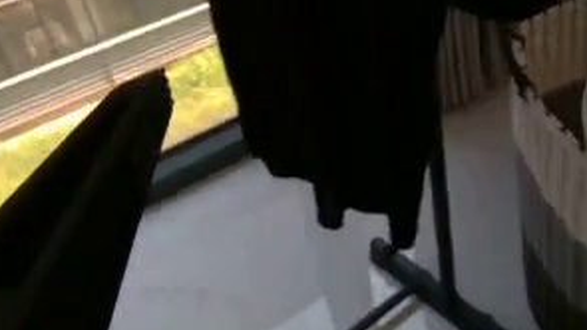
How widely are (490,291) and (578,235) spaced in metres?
0.359

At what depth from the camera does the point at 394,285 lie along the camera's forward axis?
3.817 ft

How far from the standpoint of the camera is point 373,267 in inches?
47.36

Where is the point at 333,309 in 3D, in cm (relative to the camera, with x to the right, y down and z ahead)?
(7.3, 24.7, 115.0)

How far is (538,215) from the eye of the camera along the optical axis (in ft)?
2.848

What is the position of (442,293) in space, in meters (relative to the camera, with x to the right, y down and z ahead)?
(0.247, 0.209, 1.068)

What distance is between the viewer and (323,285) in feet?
3.909

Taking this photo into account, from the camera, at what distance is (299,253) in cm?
125.8

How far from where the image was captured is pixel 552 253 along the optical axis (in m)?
0.873

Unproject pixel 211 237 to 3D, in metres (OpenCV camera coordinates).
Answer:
(-0.155, 0.140, 1.325)

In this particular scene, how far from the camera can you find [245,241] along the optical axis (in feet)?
4.272

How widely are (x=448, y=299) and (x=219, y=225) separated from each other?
497 mm

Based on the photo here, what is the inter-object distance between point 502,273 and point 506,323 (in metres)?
0.102

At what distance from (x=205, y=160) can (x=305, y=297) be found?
1.371ft

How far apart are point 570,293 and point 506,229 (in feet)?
1.099

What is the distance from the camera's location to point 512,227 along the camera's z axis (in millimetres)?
1211

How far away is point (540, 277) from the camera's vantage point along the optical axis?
3.089 ft
